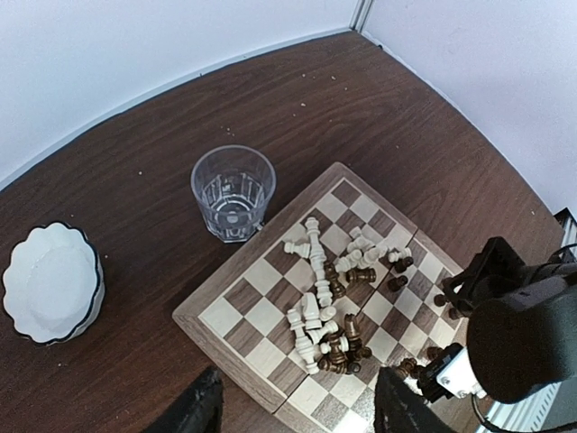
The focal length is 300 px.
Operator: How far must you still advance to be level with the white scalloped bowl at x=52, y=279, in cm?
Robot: 16.2 centimetres.
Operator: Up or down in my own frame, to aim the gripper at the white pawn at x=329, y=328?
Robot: Down.
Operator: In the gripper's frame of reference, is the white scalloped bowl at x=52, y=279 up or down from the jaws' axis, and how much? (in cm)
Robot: Down 8.7 centimetres.
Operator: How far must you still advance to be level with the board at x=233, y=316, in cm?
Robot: 16.7 centimetres.
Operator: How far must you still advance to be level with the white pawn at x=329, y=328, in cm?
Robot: 16.3 centimetres.
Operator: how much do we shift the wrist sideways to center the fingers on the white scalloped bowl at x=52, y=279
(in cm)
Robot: Left 29.5 centimetres.
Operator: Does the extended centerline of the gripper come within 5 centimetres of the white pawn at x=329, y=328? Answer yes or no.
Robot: No.
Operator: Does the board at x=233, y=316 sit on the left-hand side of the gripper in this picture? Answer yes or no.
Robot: Yes.
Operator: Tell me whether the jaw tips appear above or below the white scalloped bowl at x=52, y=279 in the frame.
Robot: Below.
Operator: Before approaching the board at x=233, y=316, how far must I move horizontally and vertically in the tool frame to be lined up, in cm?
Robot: Left 6.8 centimetres, down 11.9 centimetres.
